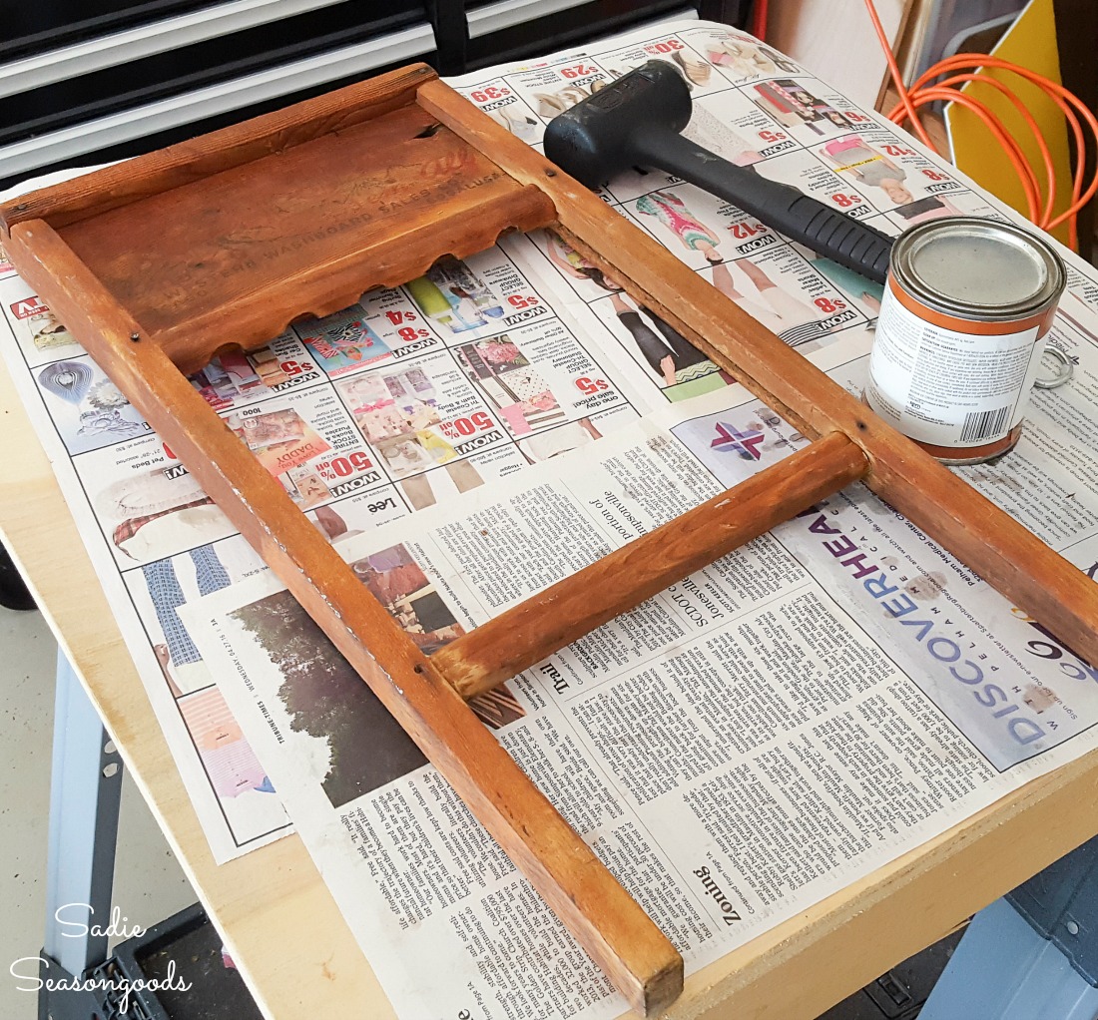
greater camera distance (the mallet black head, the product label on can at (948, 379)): the mallet black head
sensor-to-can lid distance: 87 cm
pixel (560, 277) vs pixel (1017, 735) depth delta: 24 cm
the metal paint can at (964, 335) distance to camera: 85 cm
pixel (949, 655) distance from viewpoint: 84 cm
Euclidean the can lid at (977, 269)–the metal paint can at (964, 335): 4 cm
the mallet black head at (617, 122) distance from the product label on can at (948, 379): 31 cm
